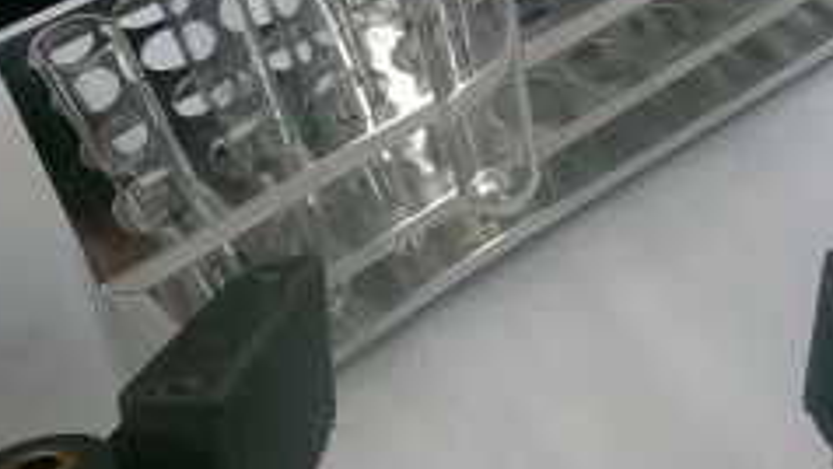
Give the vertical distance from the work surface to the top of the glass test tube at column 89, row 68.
About 106mm.
